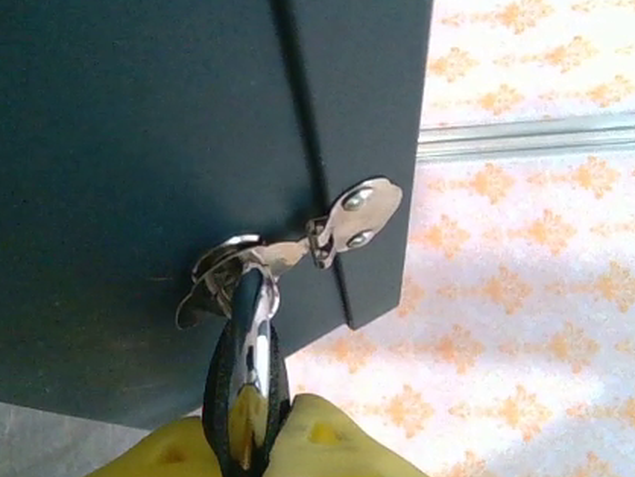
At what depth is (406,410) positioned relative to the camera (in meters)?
0.703

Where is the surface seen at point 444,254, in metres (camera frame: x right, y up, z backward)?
(0.156, -0.020, -0.771)

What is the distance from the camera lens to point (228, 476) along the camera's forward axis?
7.3 centimetres

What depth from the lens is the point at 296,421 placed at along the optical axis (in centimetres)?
8.9

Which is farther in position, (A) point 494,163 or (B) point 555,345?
(A) point 494,163

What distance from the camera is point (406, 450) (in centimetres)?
68.5

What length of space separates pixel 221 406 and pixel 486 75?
2.283 ft

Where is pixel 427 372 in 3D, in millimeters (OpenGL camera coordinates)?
(126, -156, -718)

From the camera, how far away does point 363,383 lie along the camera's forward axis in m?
0.718

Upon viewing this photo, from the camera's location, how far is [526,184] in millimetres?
795

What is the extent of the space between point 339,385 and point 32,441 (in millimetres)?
546

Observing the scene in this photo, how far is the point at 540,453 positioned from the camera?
0.676 metres

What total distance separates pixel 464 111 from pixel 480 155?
2.67 inches

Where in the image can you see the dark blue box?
[38, 93]

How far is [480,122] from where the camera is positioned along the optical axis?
796 mm

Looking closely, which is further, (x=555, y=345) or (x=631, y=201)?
(x=631, y=201)

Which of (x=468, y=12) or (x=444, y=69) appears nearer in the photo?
(x=468, y=12)

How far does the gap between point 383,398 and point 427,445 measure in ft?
0.224

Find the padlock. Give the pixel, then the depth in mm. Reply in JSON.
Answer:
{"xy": [248, 354], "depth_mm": 88}
